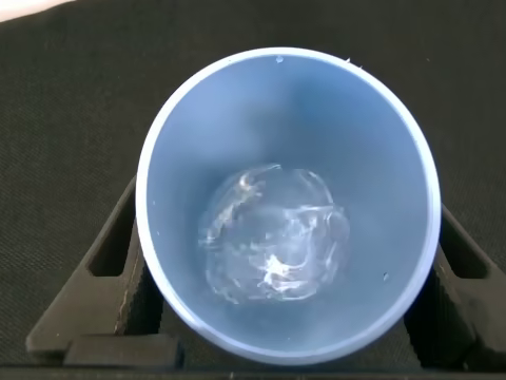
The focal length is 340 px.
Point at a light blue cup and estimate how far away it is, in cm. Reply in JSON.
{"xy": [283, 106], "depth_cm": 10.0}
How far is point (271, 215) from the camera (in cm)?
12.1
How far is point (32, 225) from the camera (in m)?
0.18
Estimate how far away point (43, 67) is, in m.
0.21
